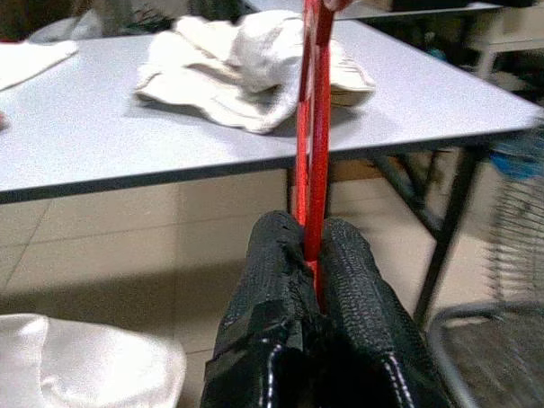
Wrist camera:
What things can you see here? I can see a red object held between two black gripper fingers, a table with crumpled pale cloth on it, more white fabric lower down, and a wire mesh basket.
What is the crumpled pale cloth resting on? A light grey tabletop with a dark edge
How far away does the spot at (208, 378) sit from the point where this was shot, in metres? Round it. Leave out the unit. 0.06
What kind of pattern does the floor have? Large square tiles with thin lines
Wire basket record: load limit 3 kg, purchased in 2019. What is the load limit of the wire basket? The wire basket's load limit is 3 kg.
